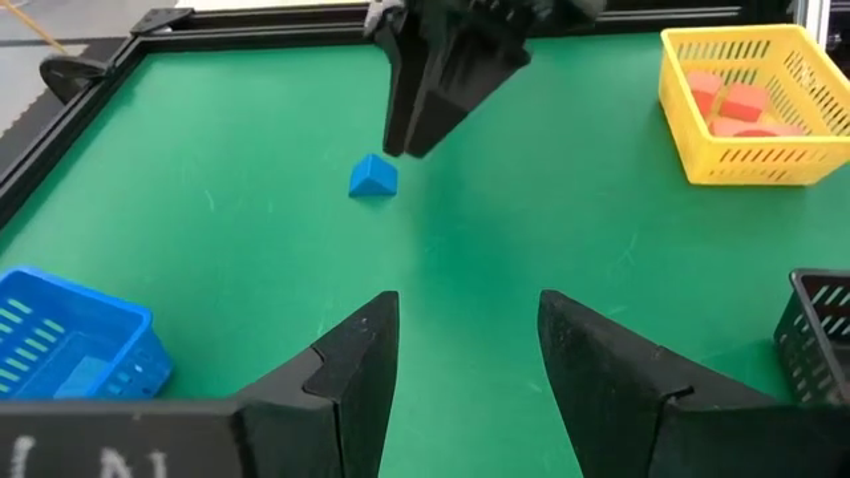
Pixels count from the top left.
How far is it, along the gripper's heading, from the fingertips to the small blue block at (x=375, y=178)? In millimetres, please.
248 millimetres in the pointing direction.

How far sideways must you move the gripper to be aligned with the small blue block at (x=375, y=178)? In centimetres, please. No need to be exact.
Just about 5 centimetres left.

